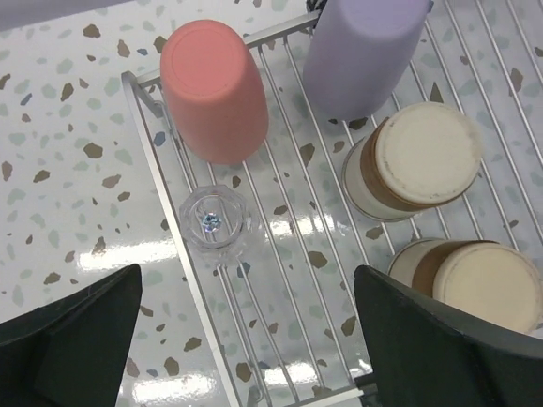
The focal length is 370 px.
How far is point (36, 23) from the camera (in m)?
0.391
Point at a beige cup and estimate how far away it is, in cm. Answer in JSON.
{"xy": [483, 278], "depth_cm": 22.2}
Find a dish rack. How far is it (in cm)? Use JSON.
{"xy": [294, 324], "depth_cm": 35.6}
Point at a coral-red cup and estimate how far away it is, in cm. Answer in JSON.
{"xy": [215, 94], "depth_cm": 21.6}
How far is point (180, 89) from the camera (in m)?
0.217
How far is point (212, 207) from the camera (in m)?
0.247
